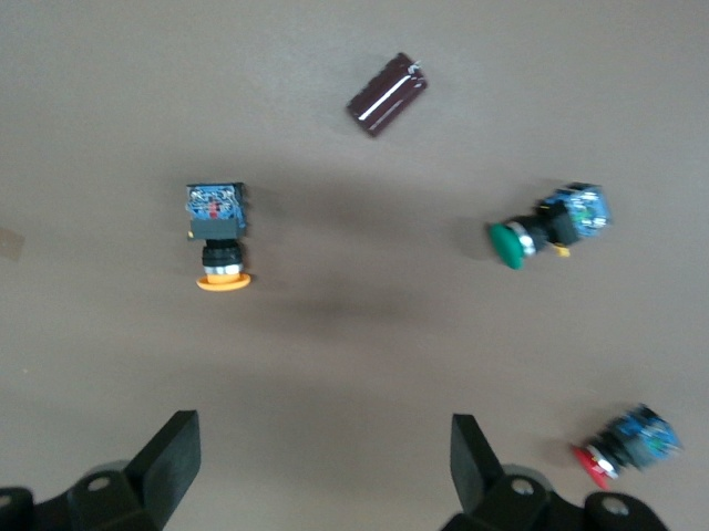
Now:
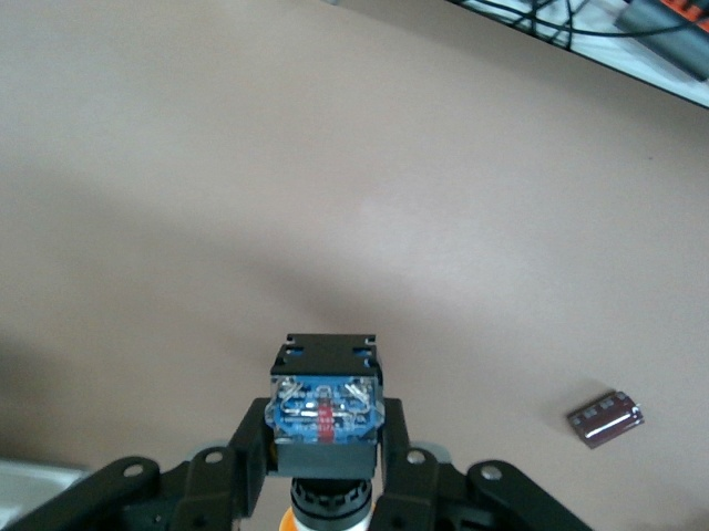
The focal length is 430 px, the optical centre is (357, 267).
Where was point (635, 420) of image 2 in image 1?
[415, 83]
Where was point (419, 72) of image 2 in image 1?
out of view
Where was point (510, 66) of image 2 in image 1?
out of view
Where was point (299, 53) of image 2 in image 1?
out of view
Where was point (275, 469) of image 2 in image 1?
on the gripper
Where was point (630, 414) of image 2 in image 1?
[408, 75]
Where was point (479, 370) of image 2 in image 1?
[225, 77]
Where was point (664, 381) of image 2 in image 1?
[454, 32]
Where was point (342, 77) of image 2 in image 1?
out of view
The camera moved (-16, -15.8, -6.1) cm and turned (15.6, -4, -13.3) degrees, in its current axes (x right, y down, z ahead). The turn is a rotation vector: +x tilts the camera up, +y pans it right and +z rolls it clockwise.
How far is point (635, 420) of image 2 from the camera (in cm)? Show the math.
In image 1: (415, 83)
Lens distortion: small
Without the rotation = (415, 83) rotated by (-15.6, 4, 13.3) degrees = (466, 228)
Disparity in y = 228 - 420 = -192 px
Pixels from centre = 228 - 267 = -39 px
Depth = (focal length * move down - pixels from centre * move ahead) / disparity = (430 * (-15.8) - (-39) * (-6.1)) / (-192) = (-6794 - 237.9) / (-192) = -7031.9 / (-192) = 36.6 cm
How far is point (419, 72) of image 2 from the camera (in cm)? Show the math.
In image 1: out of view, so can't triangulate
Estimated depth: about 39.5 cm
